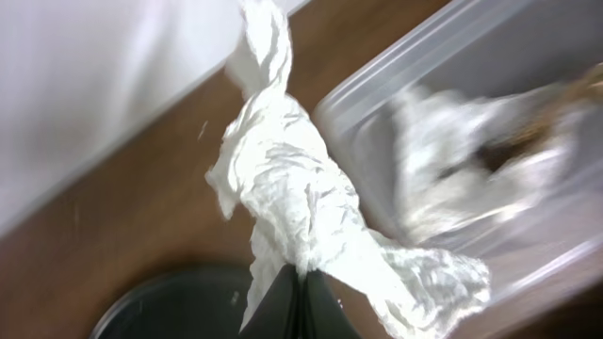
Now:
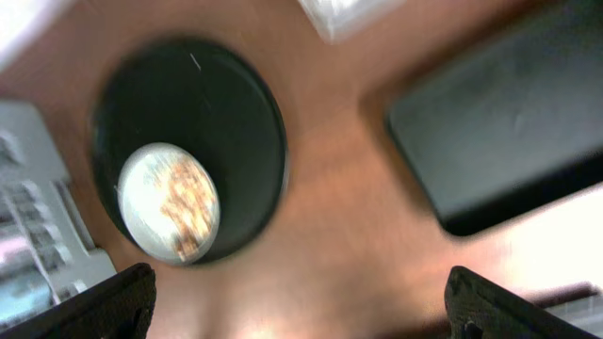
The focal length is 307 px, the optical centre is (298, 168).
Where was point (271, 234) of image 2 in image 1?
out of view
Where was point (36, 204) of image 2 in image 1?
out of view
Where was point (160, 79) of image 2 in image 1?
[171, 309]
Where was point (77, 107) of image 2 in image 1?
out of view
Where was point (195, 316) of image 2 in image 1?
out of view
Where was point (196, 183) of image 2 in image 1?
out of view
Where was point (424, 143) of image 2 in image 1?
out of view
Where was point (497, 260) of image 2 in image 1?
out of view
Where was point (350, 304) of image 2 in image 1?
out of view
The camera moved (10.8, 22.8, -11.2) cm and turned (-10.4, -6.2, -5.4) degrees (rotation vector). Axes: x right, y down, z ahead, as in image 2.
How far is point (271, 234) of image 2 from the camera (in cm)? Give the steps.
Match in image 1: out of view, so can't triangulate
Estimated depth ≈ 46.8 cm
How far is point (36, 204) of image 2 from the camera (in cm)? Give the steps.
Match in image 1: out of view, so can't triangulate
Estimated depth ≈ 50.4 cm
